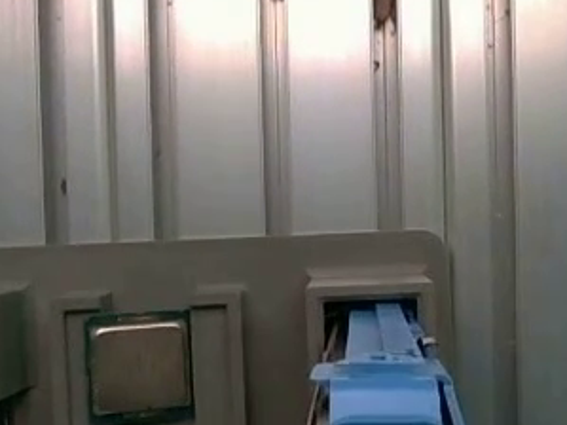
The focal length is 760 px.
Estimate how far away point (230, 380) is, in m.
0.255
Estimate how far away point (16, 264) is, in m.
0.262
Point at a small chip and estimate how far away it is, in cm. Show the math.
Pixel: (139, 369)
Edge pixels: (136, 314), (141, 422)
Size in pixels = √((141 - 136)² + (422 - 314)²) = 108 px
Real size ≈ 3.7 cm
Distance from the camera = focal length × real size / size in pixels = 760 × 3.7 / 108 = 26.0 cm
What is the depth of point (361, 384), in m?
0.114
